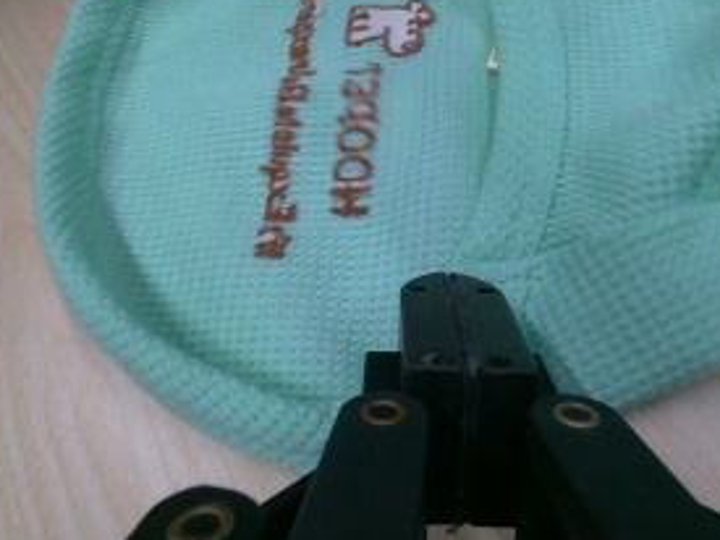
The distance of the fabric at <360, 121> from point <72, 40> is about 9.1 cm.
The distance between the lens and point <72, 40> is 16.1 cm.
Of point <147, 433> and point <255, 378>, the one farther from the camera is point <147, 433>.
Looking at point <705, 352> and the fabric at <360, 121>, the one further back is the fabric at <360, 121>.
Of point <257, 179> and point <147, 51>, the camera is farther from point <147, 51>.
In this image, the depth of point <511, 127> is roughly 11.8 cm.
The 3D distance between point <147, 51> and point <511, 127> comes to 10.9 cm.
